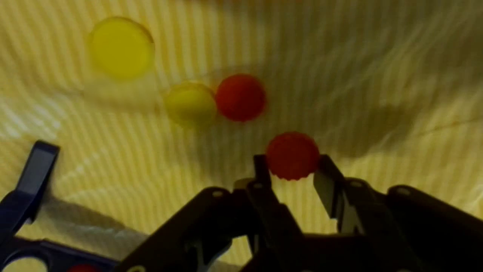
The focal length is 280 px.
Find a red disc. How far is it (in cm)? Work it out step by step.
Pixel: (292, 154)
Edge pixels: (266, 155), (319, 155)
Apparent size = 319 - 266 = 53 px
Actual size: about 3.0 cm
Depth = focal length * actual size / apparent size = 280 * 3.0 / 53 = 15.8 cm
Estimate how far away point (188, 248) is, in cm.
9.1
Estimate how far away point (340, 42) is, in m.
0.15
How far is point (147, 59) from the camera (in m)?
0.15
